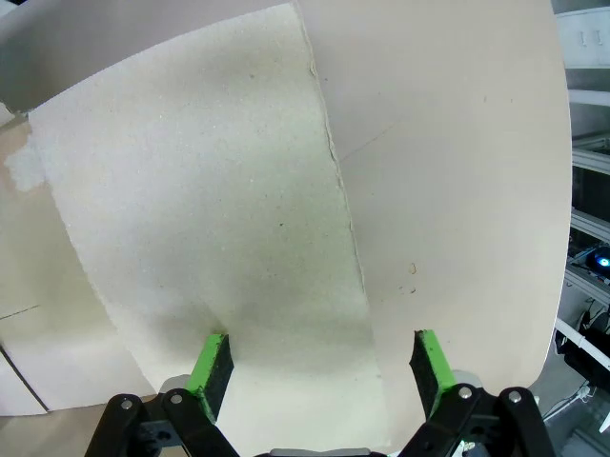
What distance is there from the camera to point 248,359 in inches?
5.87

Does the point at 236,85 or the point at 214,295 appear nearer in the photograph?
the point at 236,85

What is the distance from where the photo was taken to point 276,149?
0.374 ft

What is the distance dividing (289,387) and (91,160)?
0.443ft

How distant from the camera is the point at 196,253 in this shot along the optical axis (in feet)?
0.417

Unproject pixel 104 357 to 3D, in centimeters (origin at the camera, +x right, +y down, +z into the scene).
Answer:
(-18.8, 11.1, 26.5)

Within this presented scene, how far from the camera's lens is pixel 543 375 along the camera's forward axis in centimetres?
170.4

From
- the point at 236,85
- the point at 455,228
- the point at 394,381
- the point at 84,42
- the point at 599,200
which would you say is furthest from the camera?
the point at 599,200

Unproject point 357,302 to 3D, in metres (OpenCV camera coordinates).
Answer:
(0.020, 0.028, 0.142)

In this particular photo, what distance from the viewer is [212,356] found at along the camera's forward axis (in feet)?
0.413

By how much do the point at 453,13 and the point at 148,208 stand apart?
260 millimetres

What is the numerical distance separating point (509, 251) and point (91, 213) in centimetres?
34.4

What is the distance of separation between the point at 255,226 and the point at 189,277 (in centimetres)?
3.5

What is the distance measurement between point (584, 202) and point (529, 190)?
1.268 metres

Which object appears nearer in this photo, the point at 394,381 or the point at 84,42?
the point at 84,42

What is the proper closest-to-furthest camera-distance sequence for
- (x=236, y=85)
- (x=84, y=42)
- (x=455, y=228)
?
(x=236, y=85)
(x=84, y=42)
(x=455, y=228)

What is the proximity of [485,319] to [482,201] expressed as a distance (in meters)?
0.136

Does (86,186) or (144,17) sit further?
(144,17)

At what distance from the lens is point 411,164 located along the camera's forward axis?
0.256 metres

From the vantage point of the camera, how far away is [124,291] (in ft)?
0.445

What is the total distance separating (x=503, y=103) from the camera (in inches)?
9.90

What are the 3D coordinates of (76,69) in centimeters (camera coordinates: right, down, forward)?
(-16.6, -11.9, 18.6)

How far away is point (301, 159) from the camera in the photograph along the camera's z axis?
11.6cm
